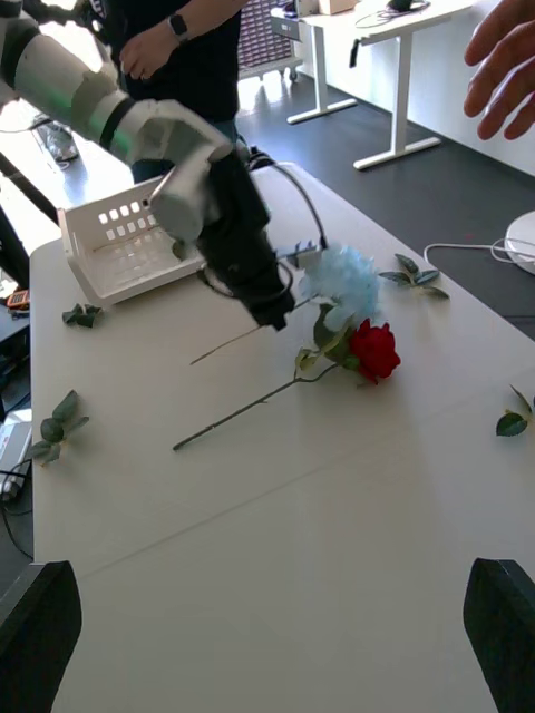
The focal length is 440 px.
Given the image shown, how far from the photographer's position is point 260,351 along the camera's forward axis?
707 millimetres

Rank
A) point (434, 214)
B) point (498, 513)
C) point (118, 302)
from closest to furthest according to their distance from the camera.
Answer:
point (498, 513), point (118, 302), point (434, 214)

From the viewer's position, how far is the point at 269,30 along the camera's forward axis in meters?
3.975

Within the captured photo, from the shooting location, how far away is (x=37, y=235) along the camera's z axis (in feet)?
9.043

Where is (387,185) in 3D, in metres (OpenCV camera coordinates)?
(0.739, -1.019, 2.571)

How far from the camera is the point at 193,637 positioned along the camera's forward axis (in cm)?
43.8

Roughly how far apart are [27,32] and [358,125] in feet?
10.921

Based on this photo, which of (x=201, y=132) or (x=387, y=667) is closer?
(x=387, y=667)

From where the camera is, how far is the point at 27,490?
4.957ft

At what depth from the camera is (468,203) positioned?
90.05 inches

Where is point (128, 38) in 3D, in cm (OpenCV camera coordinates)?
(-35.4, -85.0, 115.0)

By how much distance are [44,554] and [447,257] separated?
6.517 ft

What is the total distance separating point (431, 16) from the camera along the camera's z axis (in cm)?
222.4

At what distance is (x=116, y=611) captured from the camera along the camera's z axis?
1.533 ft

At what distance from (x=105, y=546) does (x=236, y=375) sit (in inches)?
11.55

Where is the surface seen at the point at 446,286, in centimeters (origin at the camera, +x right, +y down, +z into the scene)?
(31.5, -12.2, 74.5)

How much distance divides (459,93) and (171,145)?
9.086 feet

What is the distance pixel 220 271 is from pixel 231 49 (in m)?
1.005

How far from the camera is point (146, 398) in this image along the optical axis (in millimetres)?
675

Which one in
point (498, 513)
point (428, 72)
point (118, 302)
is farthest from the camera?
point (428, 72)

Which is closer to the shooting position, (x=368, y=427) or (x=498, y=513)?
(x=498, y=513)

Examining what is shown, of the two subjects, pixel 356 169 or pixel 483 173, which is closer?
pixel 483 173

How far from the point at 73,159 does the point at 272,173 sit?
3513 mm
